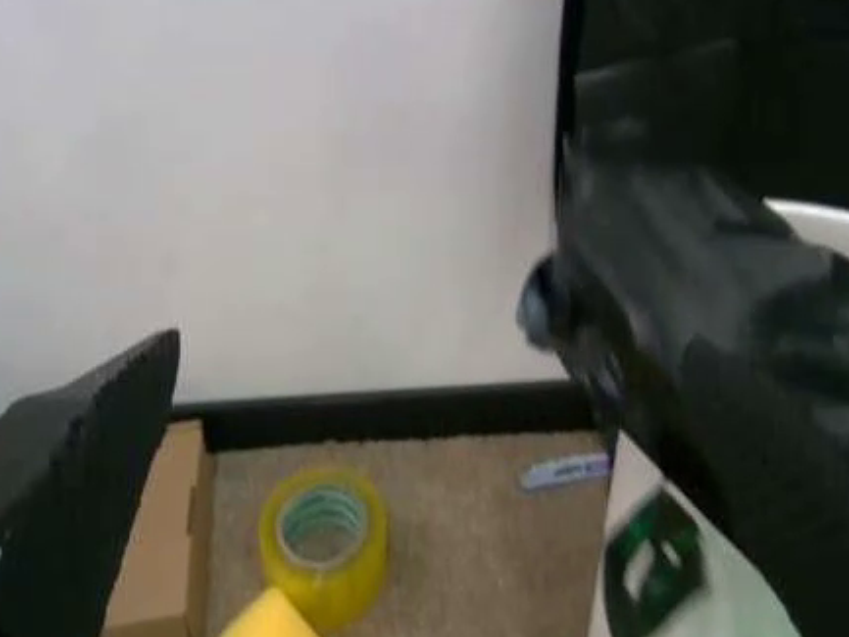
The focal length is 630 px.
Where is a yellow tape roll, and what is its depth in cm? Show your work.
Pixel: (324, 518)
Edges: (261, 549), (387, 549)
Span in the image = 387 − 261 = 126 px
Actual span ≈ 11.7 cm
Depth = focal length × actual span ÷ span in the image = 630 × 11.7 ÷ 126 = 58.5 cm
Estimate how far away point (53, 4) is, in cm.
52.5
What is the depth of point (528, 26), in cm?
55.1
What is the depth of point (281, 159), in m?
0.593
